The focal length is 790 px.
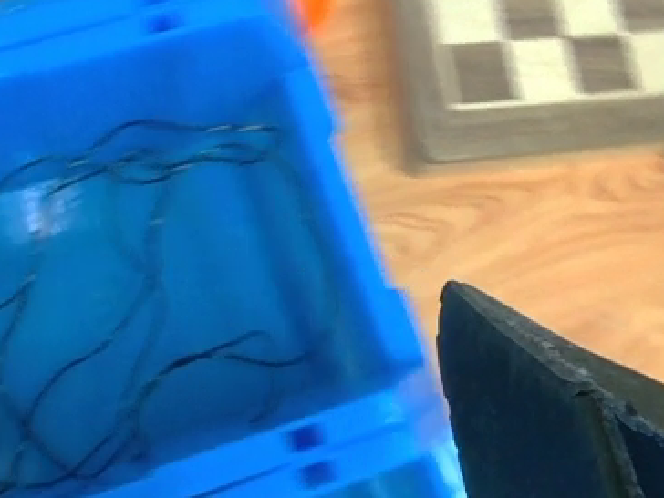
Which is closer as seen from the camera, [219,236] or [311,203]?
[311,203]

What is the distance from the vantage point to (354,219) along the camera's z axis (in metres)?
0.319

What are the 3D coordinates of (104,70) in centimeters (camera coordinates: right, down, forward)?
(-7.9, -6.2, 26.3)

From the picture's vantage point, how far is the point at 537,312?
38.7 centimetres

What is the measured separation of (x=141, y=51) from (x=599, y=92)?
0.760 feet

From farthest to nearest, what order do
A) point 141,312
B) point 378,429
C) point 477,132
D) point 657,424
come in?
point 477,132 > point 141,312 > point 378,429 > point 657,424

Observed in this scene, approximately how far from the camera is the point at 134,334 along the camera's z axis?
336mm

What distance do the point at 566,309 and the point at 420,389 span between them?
0.474 feet

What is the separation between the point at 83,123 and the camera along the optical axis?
29.7cm

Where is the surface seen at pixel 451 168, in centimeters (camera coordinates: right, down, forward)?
(5.6, -3.9, 39.3)

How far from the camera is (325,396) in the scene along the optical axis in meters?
0.326

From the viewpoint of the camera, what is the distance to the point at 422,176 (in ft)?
1.277

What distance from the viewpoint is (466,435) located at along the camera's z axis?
14.0 centimetres

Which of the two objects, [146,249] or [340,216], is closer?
[340,216]

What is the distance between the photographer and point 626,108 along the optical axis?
39.4 centimetres

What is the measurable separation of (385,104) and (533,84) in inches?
2.71

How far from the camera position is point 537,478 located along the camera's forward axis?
0.111m

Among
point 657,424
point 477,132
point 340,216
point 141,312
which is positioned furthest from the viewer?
point 477,132

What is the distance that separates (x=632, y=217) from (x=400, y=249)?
11.9 cm

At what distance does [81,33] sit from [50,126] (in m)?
0.053

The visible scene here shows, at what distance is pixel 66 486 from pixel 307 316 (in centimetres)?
12.4

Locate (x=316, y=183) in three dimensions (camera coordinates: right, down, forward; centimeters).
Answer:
(-0.7, -2.7, 32.3)
